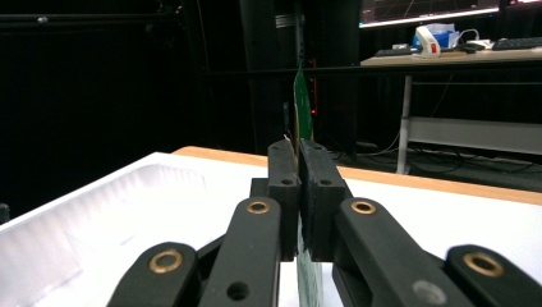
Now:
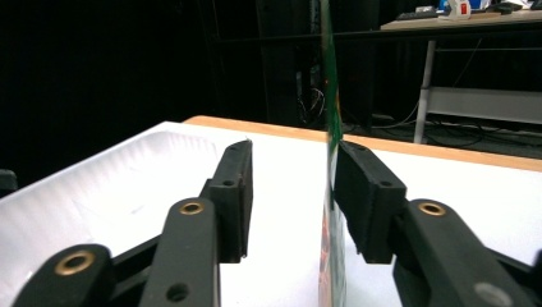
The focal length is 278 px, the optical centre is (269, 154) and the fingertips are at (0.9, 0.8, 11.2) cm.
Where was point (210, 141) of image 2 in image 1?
[199, 174]
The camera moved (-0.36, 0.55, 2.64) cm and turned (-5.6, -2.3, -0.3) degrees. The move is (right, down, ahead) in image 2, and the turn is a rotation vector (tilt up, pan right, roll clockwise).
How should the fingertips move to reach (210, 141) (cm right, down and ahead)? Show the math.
Match in image 1: (199, 174)
Lens distortion: small
Without the rotation = (199, 174) rotated by (5.6, 2.3, 0.3) degrees = (211, 146)
Shift in y = 146 - 141 = 5 px, too small to triangulate
Estimated depth ≈ 34.9 cm
Right of the camera = (x - centre x) × depth / focal length = (210 - 269) × 34.9 / 278 = -7.4 cm
Down from the camera = (y - centre y) × depth / focal length = (141 - 154) × 34.9 / 278 = -1.6 cm
Offset = (right, down, depth) - fingertips = (-7.4, -1.6, 34.9) - (0.9, 0.8, 11.2) = (-8.3, -2.4, 23.7) cm
Is that point where the fingertips would close? no
